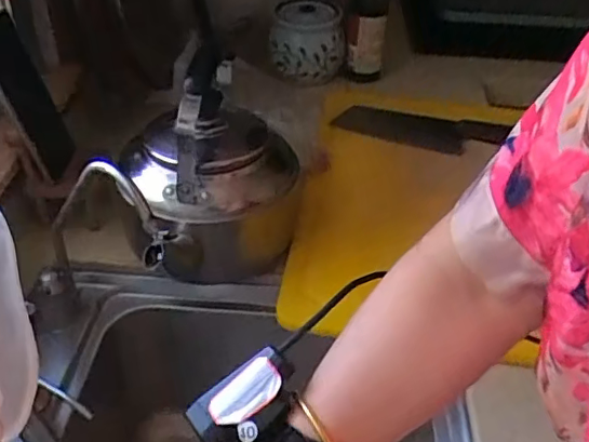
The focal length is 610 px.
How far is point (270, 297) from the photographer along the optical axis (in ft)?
2.146

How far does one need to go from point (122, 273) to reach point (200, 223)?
0.502 ft

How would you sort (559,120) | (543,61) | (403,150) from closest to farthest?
1. (559,120)
2. (403,150)
3. (543,61)

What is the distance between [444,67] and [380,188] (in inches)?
14.36

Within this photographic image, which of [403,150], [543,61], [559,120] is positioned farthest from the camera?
[543,61]

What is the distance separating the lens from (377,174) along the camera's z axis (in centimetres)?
78.0

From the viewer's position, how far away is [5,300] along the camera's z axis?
0.244m

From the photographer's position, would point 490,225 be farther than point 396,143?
No

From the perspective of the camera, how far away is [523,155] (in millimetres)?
311

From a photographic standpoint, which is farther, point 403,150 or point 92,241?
point 403,150

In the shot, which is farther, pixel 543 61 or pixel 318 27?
pixel 543 61

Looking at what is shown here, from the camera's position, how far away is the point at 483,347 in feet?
1.148

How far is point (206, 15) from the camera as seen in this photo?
3.346 ft

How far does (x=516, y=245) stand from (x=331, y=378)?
12.9 centimetres

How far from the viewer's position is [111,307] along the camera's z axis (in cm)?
64.7

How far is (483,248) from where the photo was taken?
0.336 m

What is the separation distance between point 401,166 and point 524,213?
492 millimetres

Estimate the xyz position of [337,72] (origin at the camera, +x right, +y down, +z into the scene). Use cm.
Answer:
(6.7, -23.1, 95.7)

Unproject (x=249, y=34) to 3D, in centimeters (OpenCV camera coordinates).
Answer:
(-6.6, -27.3, 89.8)

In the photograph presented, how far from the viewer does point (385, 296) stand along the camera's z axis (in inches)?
14.39

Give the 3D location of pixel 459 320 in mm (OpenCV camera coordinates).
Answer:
(95, 57, 348)

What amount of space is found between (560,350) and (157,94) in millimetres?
753

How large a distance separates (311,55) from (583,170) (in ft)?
2.264
